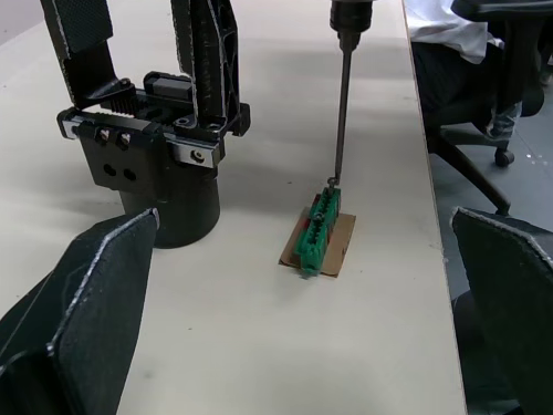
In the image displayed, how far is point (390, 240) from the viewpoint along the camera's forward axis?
214 millimetres

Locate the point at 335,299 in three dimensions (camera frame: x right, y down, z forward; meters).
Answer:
(0.025, 0.039, 0.188)

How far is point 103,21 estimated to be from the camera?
179mm

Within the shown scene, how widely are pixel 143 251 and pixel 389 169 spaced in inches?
7.53

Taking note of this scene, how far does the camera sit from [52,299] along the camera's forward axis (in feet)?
0.21

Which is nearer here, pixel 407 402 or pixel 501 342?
pixel 501 342

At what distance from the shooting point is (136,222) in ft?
0.29

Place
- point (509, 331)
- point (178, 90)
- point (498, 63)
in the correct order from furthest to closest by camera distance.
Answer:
point (498, 63), point (178, 90), point (509, 331)

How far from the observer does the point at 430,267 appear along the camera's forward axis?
0.20 m

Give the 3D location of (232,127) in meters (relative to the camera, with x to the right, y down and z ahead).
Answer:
(-0.019, -0.034, 0.184)

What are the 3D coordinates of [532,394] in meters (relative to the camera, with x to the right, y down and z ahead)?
(0.043, 0.031, 0.074)

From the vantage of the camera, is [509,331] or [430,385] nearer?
[509,331]

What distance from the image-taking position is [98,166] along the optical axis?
0.581 ft

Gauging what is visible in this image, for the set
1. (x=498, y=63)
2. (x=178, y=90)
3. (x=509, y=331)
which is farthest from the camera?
(x=498, y=63)

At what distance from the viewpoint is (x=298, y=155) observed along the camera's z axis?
26.7cm

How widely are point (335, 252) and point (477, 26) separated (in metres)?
0.89

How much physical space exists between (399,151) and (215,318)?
6.18 inches

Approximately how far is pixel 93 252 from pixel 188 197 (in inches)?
4.69

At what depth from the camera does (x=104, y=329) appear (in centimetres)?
7.1

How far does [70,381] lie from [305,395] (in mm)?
111

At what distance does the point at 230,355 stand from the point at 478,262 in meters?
0.11

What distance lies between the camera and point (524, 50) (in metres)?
0.87
